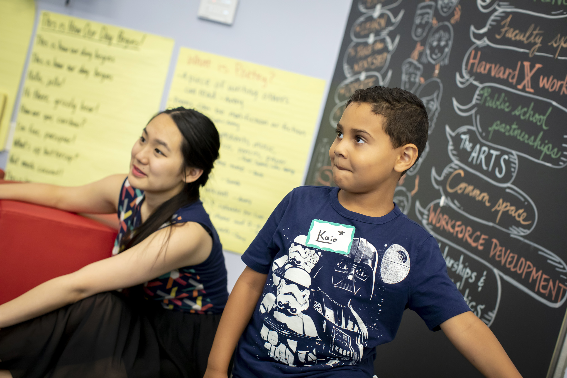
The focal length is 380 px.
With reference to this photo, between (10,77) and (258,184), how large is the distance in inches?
62.1

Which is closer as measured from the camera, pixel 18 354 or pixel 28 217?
pixel 18 354

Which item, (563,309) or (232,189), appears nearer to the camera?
(563,309)

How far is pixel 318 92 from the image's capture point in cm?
216

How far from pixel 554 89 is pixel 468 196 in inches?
16.6

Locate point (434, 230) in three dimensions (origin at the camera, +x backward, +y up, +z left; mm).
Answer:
(-1497, -164, -602)

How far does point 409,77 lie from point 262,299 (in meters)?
1.36

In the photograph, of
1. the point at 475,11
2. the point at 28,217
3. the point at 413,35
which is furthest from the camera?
the point at 413,35

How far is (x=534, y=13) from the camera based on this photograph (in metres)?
1.25

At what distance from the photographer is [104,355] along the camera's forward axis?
3.15 ft

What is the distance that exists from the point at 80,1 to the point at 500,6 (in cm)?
219

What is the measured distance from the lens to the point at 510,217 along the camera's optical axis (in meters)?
1.19

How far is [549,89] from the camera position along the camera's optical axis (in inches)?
45.6

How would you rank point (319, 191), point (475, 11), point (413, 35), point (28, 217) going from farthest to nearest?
point (413, 35), point (475, 11), point (28, 217), point (319, 191)

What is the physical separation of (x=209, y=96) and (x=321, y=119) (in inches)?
26.2

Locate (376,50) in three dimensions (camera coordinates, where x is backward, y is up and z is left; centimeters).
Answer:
(-196, 72, -49)

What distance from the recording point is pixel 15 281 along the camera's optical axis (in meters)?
1.20

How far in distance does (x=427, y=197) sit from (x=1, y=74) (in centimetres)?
243

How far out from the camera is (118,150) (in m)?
2.21

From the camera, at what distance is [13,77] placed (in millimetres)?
2197

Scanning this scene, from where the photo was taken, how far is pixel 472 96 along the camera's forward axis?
143cm

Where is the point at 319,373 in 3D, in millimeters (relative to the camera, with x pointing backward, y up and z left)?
(-802, -394, -76)

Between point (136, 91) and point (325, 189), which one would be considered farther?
point (136, 91)
